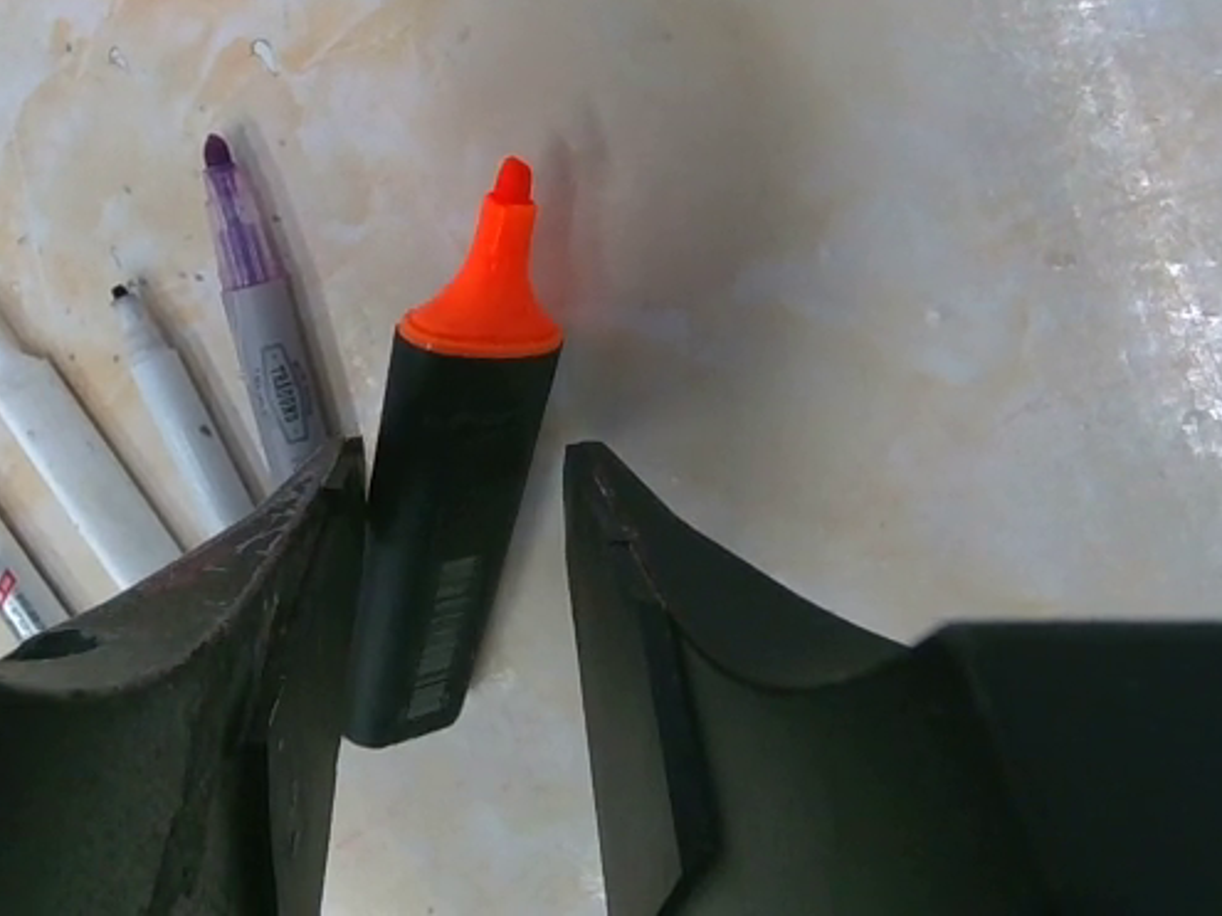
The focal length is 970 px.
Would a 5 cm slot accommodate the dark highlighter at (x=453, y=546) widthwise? yes
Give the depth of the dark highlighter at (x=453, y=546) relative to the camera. Close to 5.9 in.
